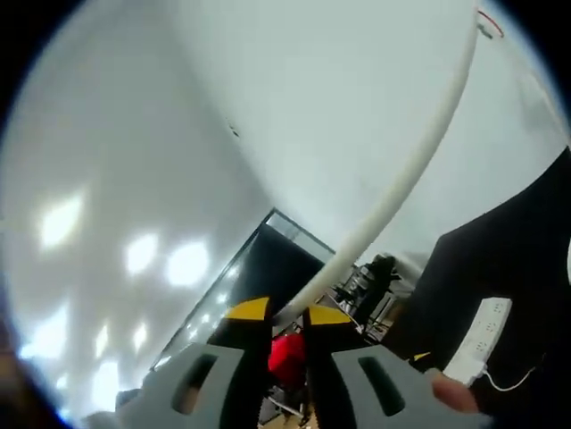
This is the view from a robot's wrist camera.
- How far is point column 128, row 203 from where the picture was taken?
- 42.7 in
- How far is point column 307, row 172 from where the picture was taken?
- 48.6 in
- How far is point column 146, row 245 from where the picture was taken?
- 55.3 in
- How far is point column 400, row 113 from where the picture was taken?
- 17.0 in
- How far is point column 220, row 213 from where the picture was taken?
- 81.6 in
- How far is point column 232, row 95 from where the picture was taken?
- 37.6 in
